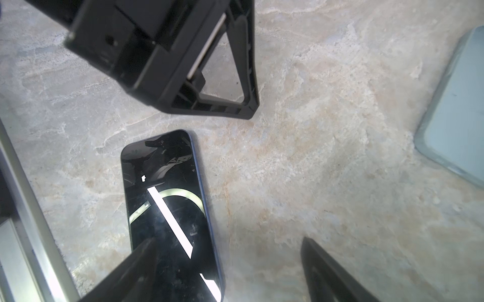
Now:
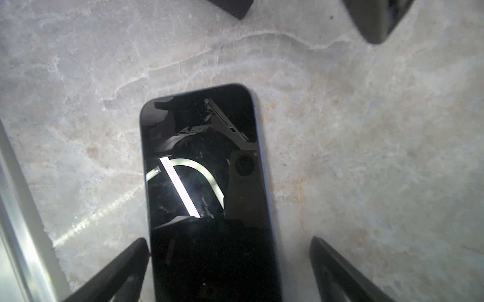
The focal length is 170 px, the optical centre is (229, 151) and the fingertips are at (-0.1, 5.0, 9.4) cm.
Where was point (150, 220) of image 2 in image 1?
[129, 224]
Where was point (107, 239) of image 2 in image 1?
[100, 242]
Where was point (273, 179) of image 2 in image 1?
[209, 185]
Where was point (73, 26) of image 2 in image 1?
[75, 102]
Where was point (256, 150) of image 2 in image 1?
[194, 168]
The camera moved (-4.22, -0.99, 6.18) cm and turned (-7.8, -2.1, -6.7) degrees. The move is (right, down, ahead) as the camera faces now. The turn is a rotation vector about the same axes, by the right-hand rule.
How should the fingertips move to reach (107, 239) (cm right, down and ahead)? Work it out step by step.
In image 1: (100, 242)
Lens distortion: small
Without the rotation = (100, 242) rotated by (7.8, 2.1, 6.7) degrees = (108, 199)
Parallax in y = 199 - 239 = -40 px
Pixels from centre = 199 - 151 = 48 px
Depth = (focal length * move down - pixels from centre * move ahead) / parallax = (170 * (-0.99) - 48 * 6.18) / (-40) = (-168.3 - 296.64) / (-40) = -464.94 / (-40) = 11.6 cm
Right of the camera ~ -8.3 cm
Down from the camera ~ 5.7 cm
From the fingertips = (right, down, depth) - fingertips = (-8.3, 5.7, 11.6) - (-0.1, 5.0, 9.4) = (-8.2, 0.7, 2.2) cm
Would the fingertips close on that exact spot? no
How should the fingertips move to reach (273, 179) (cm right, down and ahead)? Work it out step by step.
In image 1: (209, 185)
Lens distortion: small
Without the rotation = (209, 185) rotated by (7.8, 2.1, 6.7) degrees = (213, 159)
Parallax in x = 213 - 273 = -60 px
Pixels from centre = 213 - 229 = -16 px
Depth = (focal length * move right - pixels from centre * move ahead) / parallax = (170 * (-4.22) - (-16) * 6.18) / (-60) = (-717.4 - (-98.88)) / (-60) = -618.52 / (-60) = 10.3 cm
Right of the camera = (x - centre x) * depth / focal length = (273 - 229) * 10.3 / 170 = 2.7 cm
Down from the camera = (y - centre y) * depth / focal length = (179 - 151) * 10.3 / 170 = 1.7 cm
From the fingertips = (right, down, depth) - fingertips = (2.7, 1.7, 10.3) - (-0.1, 5.0, 9.4) = (2.8, -3.3, 0.9) cm
Would the fingertips close on that exact spot? no
